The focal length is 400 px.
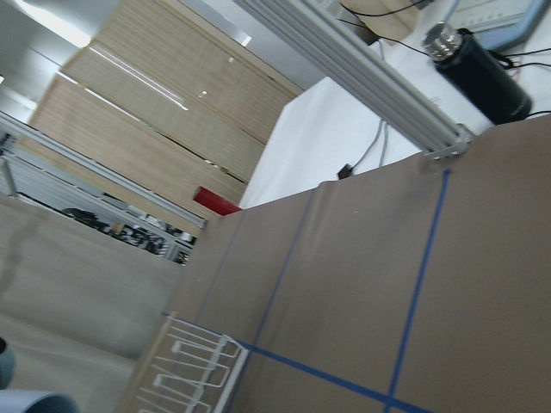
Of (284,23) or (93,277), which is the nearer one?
(284,23)

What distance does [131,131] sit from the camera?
191.4cm

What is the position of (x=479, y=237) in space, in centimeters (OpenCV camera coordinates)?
(25.7, 4.1, 50.1)

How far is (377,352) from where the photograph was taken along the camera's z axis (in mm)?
543

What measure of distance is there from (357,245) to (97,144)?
5.076 feet

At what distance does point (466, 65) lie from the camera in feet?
2.049

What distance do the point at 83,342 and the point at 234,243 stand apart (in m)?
1.219

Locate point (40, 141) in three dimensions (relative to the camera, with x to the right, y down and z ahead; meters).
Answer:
(-0.812, -0.220, 1.371)

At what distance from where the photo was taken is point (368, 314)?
0.589 metres

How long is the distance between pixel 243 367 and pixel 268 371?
8.9 cm

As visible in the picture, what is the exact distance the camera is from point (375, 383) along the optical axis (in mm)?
521

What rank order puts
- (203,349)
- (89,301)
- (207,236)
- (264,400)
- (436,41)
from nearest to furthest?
1. (436,41)
2. (264,400)
3. (203,349)
4. (207,236)
5. (89,301)

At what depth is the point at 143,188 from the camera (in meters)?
1.554

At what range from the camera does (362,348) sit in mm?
569

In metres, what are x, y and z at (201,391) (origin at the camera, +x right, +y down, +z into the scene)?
(-0.162, 0.406, 0.861)

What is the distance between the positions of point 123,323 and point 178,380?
1.126 m

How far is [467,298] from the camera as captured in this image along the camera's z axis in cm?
47.5

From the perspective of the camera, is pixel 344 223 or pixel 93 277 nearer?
pixel 344 223

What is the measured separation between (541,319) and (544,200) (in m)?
0.140

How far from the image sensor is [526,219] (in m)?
0.462

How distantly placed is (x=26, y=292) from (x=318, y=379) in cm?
165.9

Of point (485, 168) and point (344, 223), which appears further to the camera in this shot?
point (344, 223)

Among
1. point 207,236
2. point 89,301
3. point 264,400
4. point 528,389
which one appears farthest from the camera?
point 89,301
